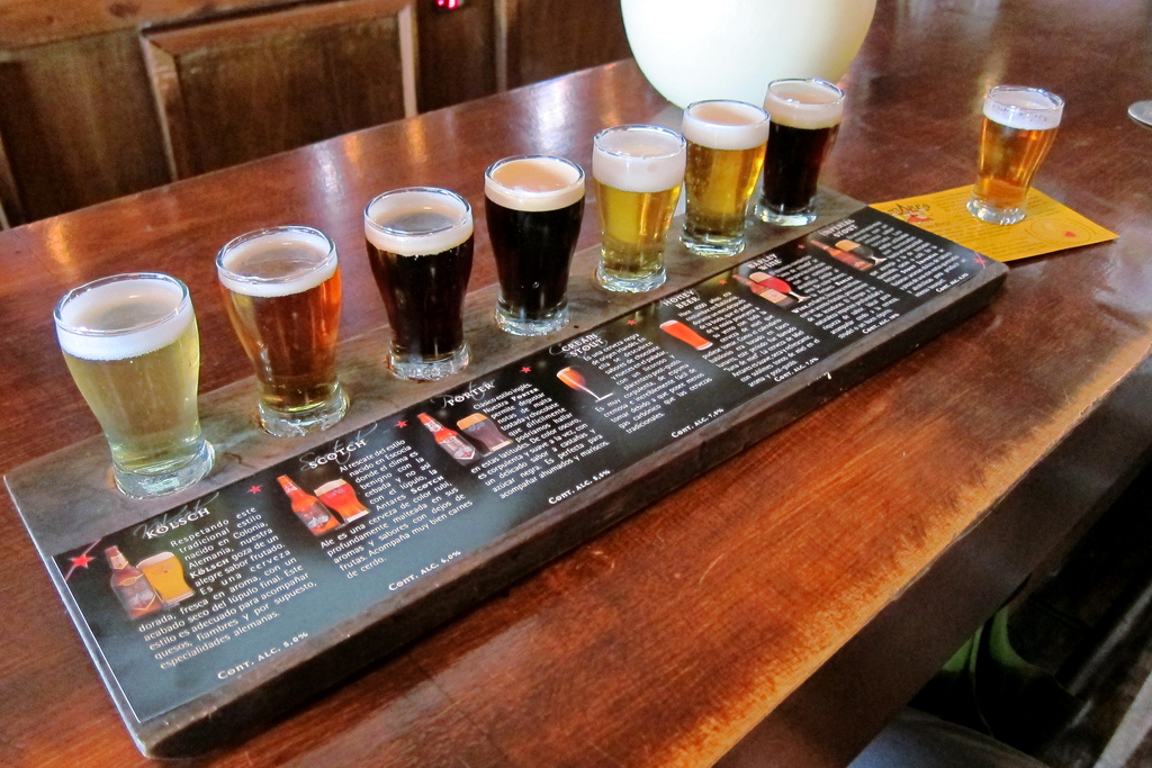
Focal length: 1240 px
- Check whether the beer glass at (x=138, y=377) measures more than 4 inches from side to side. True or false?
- False.
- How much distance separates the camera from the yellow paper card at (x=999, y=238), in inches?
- 30.6 inches.
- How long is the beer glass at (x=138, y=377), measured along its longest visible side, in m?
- 0.097 metres.
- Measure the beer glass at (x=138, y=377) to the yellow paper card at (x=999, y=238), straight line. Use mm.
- 524 millimetres.
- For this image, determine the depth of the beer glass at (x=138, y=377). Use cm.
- 52.6 centimetres.
